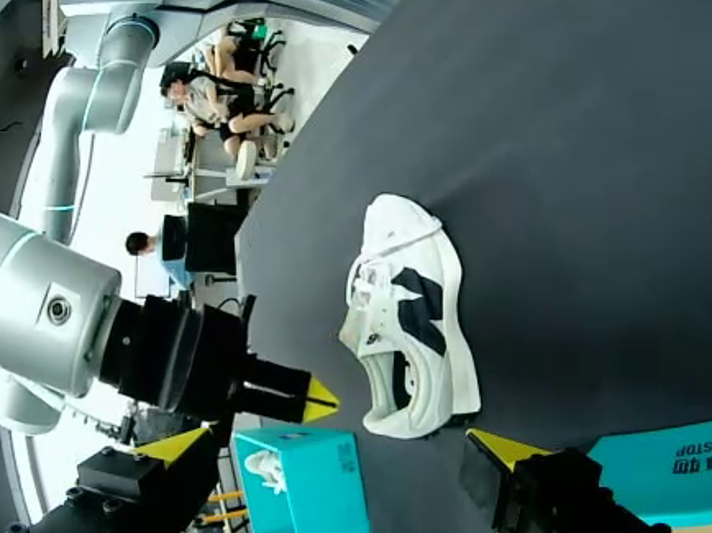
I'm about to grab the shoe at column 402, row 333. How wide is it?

~124mm

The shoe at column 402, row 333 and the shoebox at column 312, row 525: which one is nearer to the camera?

the shoe

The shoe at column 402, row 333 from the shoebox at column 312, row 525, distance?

~384mm

